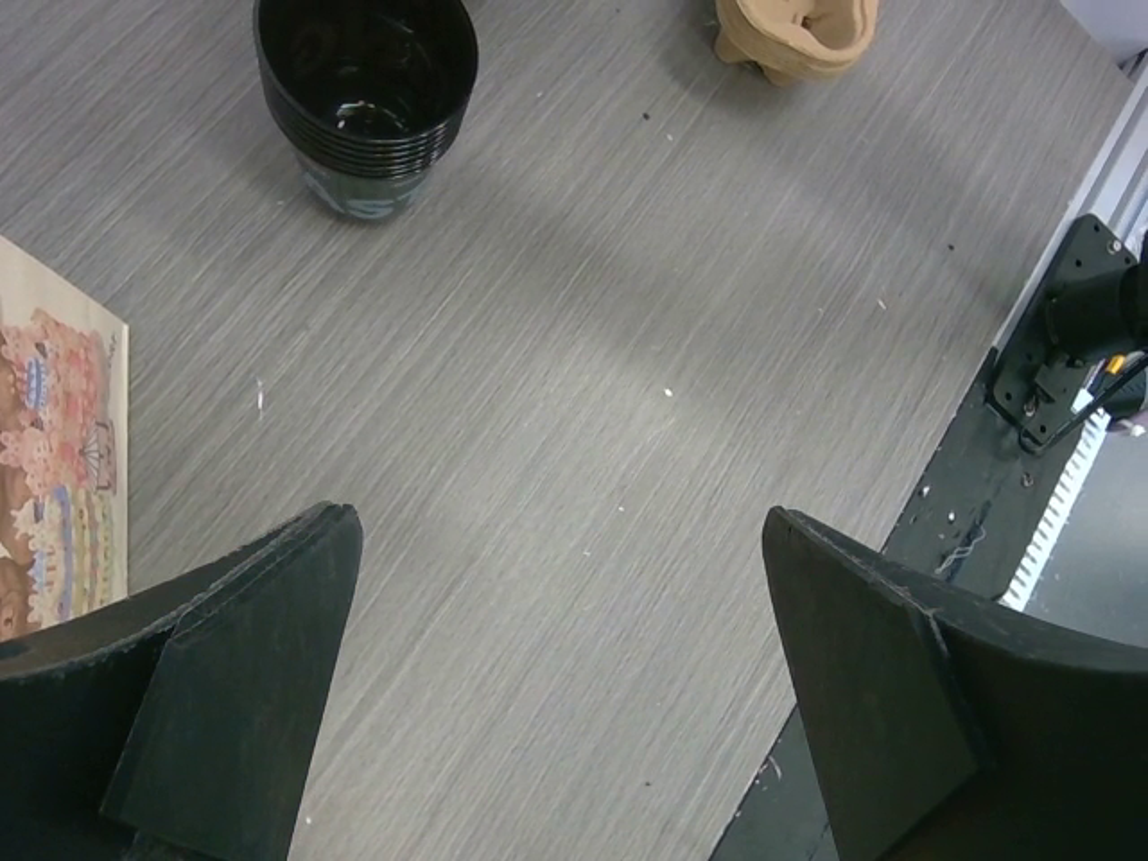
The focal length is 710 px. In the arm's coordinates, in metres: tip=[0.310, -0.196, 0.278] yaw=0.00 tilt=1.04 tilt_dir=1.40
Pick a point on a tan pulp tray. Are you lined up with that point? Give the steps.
Tan pulp tray: at (795, 36)
Where the gripper would land if it went straight down: (439, 531)
Offset right in the image ≈ 0.203 m
Offset up in the image ≈ 0.301 m
Image right, in the arm's axes = (cos(yaw), sin(yaw)) = (cos(0.00), sin(0.00)) = (1.000, 0.000)
Image up, in the arm's axes = (-sin(yaw), cos(yaw)) = (0.000, 1.000)
Move = offset right * image right + offset up * image up = 0.203 * (1.000, 0.000) + 0.301 * (0.000, 1.000) = (0.203, 0.301) m
Goal = tip + move = (0.310, -0.196) + (0.203, 0.301) = (0.513, 0.105) m
Distance to move = sqrt(0.203^2 + 0.301^2) = 0.363 m
Lined up (within 0.02 m)? 0.363 >= 0.02, so no
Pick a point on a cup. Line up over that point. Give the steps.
Cup: at (368, 79)
Where the gripper would land if it went straight down: (439, 531)
Offset right in the image ≈ -0.048 m
Offset up in the image ≈ 0.230 m
Image right, in the arm's axes = (cos(yaw), sin(yaw)) = (cos(0.00), sin(0.00)) = (1.000, 0.000)
Image up, in the arm's axes = (-sin(yaw), cos(yaw)) = (0.000, 1.000)
Move = offset right * image right + offset up * image up = -0.048 * (1.000, 0.000) + 0.230 * (0.000, 1.000) = (-0.048, 0.230) m
Goal = tip + move = (0.310, -0.196) + (-0.048, 0.230) = (0.262, 0.034) m
Distance to move = sqrt((-0.048)^2 + 0.230^2) = 0.235 m
Lined up before moving (within 0.02 m)? 0.235 >= 0.02, so no
